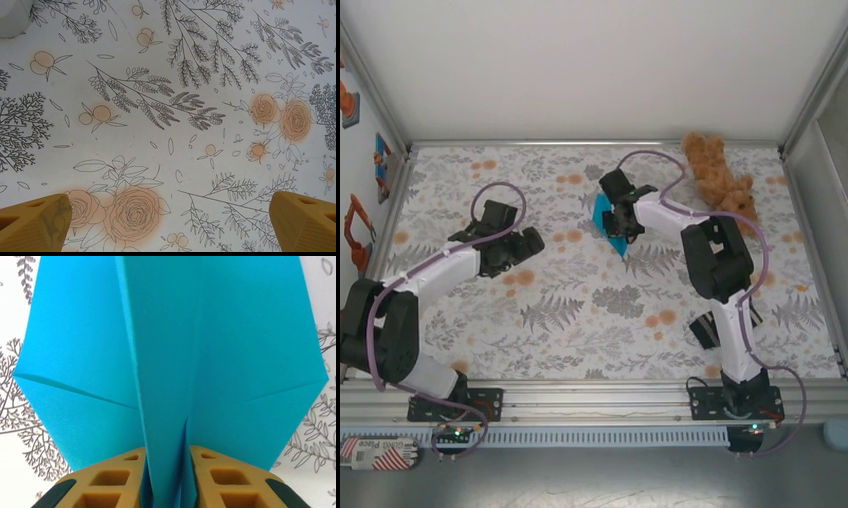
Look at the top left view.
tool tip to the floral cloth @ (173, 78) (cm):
9.5
